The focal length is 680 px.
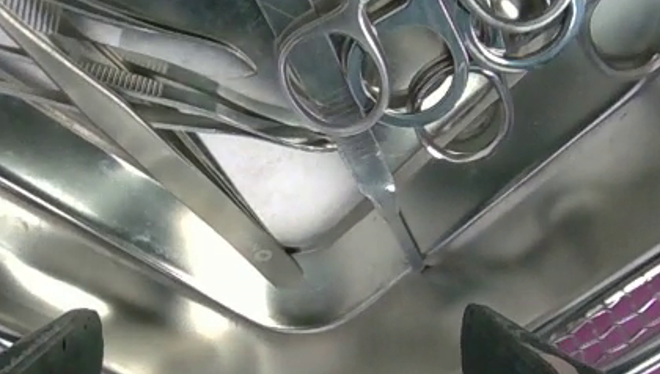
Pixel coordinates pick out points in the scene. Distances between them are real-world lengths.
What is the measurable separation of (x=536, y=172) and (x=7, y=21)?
0.138 meters

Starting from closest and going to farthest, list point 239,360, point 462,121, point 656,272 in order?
1. point 656,272
2. point 462,121
3. point 239,360

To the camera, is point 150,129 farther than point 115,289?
No

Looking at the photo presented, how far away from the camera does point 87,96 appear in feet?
0.518

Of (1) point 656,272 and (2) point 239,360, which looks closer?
(1) point 656,272

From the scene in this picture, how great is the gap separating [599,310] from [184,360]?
110 millimetres

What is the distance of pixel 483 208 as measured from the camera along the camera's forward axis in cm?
19.4

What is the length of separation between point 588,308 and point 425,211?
0.054m

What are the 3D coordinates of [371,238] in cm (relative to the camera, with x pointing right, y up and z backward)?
(1.2, -1.5, -19.8)

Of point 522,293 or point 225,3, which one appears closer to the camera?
point 225,3

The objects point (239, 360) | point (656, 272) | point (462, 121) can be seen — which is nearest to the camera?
point (656, 272)

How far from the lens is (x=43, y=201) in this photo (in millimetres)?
179

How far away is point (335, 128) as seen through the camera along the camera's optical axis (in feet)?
0.548

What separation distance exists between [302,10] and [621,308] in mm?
96

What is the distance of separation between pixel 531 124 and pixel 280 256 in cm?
7.7

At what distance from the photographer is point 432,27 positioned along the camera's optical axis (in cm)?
15.6

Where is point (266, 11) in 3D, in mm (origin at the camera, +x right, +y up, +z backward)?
(-14, 39, -153)

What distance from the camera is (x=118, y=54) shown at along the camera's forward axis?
0.156 metres

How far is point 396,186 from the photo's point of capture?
0.187m

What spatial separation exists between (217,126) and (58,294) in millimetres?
69

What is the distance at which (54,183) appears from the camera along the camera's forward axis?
176 millimetres

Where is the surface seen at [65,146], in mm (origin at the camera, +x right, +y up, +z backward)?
(-68, 10, -170)

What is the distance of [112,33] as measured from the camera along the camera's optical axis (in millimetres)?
154
